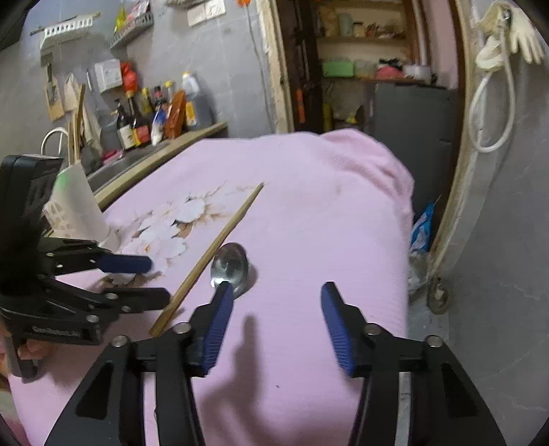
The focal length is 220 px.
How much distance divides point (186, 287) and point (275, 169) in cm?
22.7

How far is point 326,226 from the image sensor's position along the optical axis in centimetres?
21.3

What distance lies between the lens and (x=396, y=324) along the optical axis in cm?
12.3

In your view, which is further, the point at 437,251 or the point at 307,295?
the point at 437,251

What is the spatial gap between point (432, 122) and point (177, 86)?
1201mm

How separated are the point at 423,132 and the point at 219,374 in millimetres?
1194

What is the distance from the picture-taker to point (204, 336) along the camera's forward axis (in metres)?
0.073

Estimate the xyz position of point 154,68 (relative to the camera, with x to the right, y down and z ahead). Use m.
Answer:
(-0.560, -0.729, 0.724)

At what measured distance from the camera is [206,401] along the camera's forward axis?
0.096m

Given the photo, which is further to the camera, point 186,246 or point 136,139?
point 136,139

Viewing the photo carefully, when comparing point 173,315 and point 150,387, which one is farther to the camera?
point 173,315

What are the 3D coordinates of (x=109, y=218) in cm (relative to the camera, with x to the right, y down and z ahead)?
(-30.0, -1.0, 31.8)

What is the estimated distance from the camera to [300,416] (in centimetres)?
8.6

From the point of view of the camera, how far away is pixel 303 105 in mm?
1236

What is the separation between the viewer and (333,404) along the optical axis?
88 mm

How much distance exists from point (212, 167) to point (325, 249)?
0.942ft

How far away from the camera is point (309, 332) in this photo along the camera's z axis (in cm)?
12.9
